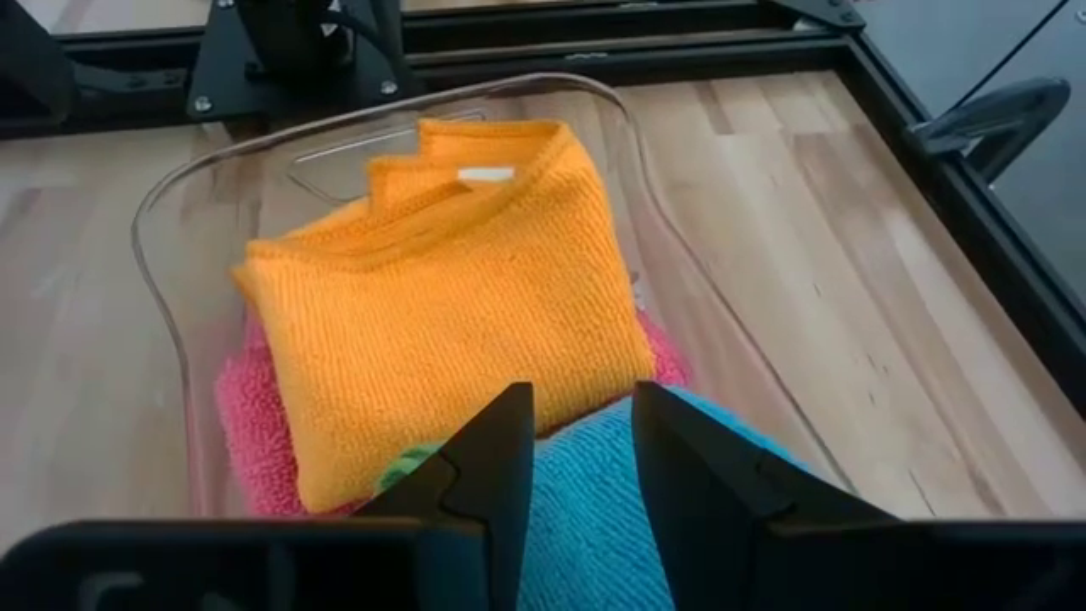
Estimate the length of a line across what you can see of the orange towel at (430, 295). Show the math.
Physical span: about 10.9 cm
Edges: (272, 353), (614, 229)
Span in the image = sqrt((614 - 272)^2 + (353 - 229)^2) = 364 px
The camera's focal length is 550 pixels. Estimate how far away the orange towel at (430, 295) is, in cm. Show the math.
Depth = focal length * physical span / span in the image = 550 * 10.9 / 364 = 16.5 cm
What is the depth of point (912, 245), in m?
0.308
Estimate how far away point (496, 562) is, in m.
0.061
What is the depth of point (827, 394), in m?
0.259
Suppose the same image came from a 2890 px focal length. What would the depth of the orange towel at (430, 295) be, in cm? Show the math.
Depth = focal length * physical span / span in the image = 2890 * 10.9 / 364 = 86.5 cm
